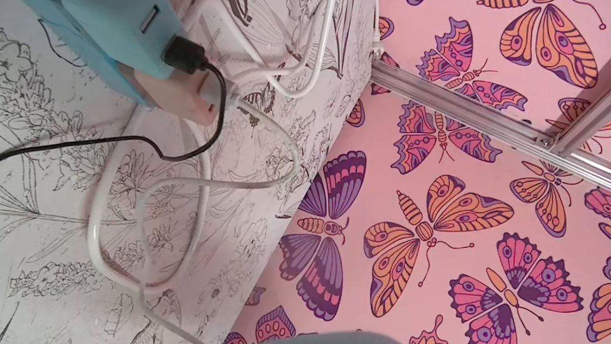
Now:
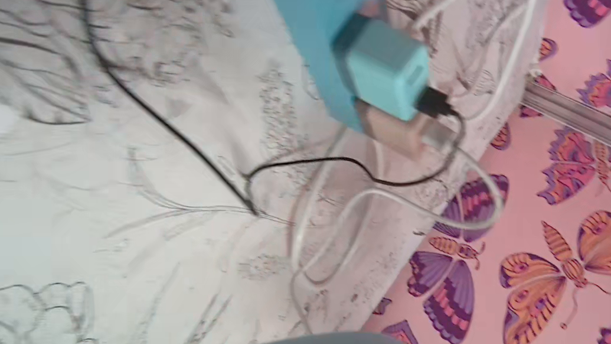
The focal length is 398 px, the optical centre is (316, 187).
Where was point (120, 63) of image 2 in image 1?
out of view
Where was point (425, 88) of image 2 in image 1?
[174, 39]
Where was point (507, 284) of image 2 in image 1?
[371, 253]
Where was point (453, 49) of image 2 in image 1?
[275, 19]
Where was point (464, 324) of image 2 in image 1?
[336, 299]
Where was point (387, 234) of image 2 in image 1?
[241, 221]
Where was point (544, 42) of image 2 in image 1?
[382, 21]
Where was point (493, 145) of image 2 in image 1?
[349, 123]
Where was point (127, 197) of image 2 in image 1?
out of view
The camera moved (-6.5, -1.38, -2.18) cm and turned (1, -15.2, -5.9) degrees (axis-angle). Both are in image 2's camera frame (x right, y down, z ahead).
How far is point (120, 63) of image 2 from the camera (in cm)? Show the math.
In image 1: out of view, so can't triangulate
Depth ≈ 16.4 cm
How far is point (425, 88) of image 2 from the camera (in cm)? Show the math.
In image 1: (174, 39)
Lens distortion: small, but non-square pixels can throw off triangulation
Depth ≈ 21.0 cm
